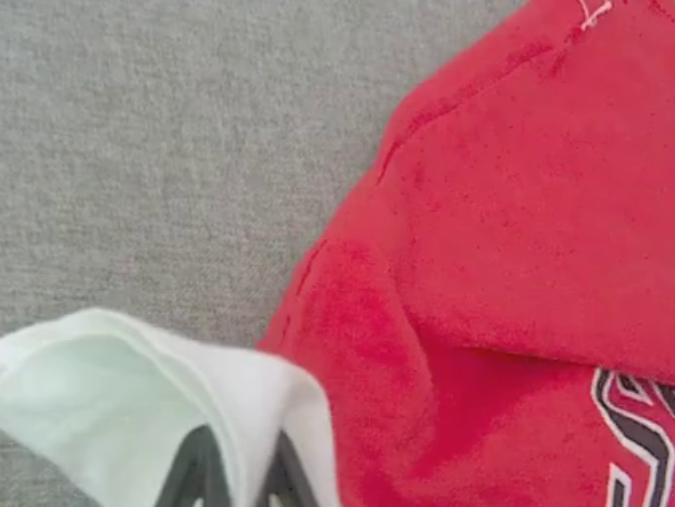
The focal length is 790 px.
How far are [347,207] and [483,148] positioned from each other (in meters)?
0.055

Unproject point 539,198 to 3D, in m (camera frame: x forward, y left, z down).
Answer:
(0.224, -0.054, -0.015)

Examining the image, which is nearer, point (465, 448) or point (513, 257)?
point (465, 448)

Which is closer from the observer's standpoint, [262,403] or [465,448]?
[262,403]

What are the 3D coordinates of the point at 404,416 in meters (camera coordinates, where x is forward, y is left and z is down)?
(0.162, -0.013, 0.034)

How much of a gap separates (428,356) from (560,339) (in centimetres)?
3.3

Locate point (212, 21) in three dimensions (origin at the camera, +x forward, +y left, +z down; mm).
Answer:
(209, 33, -60)

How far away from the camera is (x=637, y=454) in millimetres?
188

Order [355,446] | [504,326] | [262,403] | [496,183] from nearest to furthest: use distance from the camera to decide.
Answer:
[262,403]
[355,446]
[504,326]
[496,183]

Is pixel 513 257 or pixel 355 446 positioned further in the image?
pixel 513 257

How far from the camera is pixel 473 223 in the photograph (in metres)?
0.208

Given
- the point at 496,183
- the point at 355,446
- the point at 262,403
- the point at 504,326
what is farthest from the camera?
the point at 496,183

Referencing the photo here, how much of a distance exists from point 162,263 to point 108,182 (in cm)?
2.2

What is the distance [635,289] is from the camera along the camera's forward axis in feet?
0.692

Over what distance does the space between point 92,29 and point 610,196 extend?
150mm

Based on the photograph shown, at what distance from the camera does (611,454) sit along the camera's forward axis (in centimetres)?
18.4

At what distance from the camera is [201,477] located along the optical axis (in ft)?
0.278

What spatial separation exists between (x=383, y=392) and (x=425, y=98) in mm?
93

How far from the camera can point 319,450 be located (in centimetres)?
9.7

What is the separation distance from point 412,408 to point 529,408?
0.033m

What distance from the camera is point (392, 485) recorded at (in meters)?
0.156

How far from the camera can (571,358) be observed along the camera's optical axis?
190 mm

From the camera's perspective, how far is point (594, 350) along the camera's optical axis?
19.2 cm
